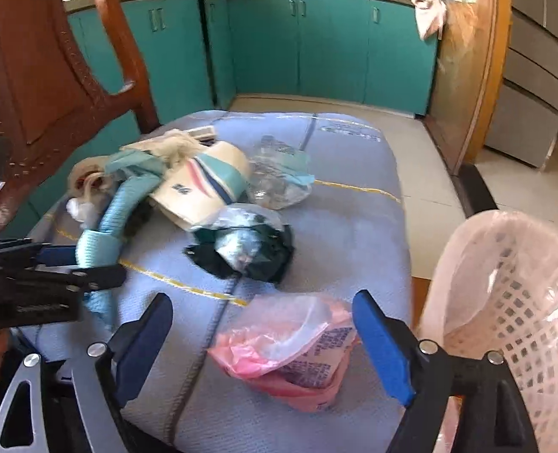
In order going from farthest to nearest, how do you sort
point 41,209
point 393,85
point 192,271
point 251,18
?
1. point 393,85
2. point 251,18
3. point 41,209
4. point 192,271

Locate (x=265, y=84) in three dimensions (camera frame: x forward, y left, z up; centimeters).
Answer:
(151.7, 8.0, 92.2)

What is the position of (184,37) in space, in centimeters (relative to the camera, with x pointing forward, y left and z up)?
(88.4, 41.0, 84.9)

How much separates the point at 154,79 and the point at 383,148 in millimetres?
906

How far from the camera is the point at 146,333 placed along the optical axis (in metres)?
0.08

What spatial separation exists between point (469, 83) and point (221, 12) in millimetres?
1327

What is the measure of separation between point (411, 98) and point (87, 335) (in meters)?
1.78

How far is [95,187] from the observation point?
22.6 cm

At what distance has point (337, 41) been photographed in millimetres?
1210

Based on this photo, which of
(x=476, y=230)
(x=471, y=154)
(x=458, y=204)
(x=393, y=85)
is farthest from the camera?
(x=393, y=85)

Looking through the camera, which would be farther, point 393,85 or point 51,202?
point 393,85

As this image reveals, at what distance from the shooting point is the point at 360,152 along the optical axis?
31.1cm

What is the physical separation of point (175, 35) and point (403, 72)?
1.26 m

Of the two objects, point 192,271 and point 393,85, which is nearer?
point 192,271

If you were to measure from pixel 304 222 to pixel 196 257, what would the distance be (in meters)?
0.10

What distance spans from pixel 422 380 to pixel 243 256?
0.420ft

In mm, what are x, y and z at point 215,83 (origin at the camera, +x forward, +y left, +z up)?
(1241, 335, 783)

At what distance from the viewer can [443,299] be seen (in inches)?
4.71

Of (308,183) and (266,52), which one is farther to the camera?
(266,52)

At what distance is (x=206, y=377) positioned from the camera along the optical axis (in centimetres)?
14.1

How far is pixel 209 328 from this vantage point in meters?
0.17

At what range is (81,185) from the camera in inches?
8.93

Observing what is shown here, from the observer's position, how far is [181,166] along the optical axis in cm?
25.2
